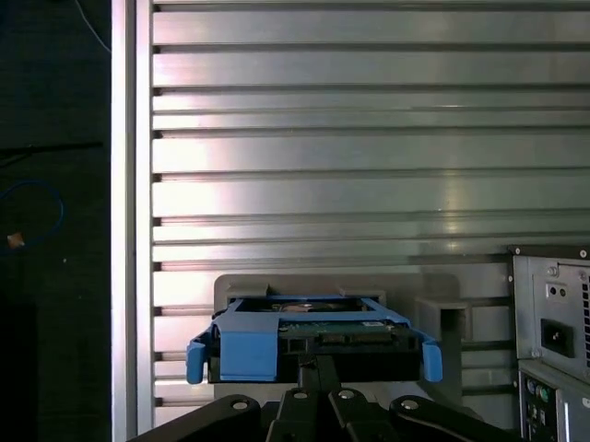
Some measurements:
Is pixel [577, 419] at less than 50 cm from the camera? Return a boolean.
true
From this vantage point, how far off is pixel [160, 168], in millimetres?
about 328 mm
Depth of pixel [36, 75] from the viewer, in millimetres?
about 1142 mm
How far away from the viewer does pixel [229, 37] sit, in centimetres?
about 33 cm
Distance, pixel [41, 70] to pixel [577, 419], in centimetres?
about 148 cm
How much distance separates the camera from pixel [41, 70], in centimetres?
about 114 cm
